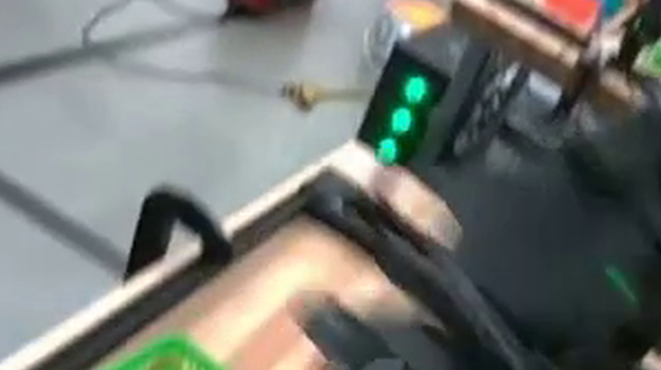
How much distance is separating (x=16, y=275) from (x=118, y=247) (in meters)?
0.25

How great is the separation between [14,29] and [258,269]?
2236 mm

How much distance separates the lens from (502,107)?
272.5 centimetres

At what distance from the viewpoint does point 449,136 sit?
220.1cm

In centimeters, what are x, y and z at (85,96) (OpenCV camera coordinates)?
(-73.6, -26.4, 248.0)

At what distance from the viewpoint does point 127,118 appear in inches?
97.09

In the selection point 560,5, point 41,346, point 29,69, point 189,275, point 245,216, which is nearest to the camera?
point 41,346

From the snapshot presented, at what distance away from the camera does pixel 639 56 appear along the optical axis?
5.739 ft

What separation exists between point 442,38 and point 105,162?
1137 millimetres

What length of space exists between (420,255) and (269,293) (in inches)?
7.17

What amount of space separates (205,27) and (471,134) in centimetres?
125.0

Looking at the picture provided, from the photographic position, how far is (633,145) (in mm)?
303

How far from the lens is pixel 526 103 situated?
9.414 ft

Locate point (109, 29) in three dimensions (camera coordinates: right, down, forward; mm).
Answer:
(-762, -544, 2873)

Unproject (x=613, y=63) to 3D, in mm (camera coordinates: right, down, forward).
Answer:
(693, -306, 1712)

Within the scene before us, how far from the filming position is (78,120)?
237.3 centimetres

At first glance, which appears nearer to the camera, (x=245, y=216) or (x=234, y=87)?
(x=245, y=216)

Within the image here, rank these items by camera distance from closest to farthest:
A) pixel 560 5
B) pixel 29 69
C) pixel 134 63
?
pixel 560 5 → pixel 29 69 → pixel 134 63

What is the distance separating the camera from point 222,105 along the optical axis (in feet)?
8.92

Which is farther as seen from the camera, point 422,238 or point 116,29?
point 116,29

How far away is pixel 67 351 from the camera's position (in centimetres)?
55.7

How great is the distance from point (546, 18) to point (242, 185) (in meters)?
1.07

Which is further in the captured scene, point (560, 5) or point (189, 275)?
point (560, 5)
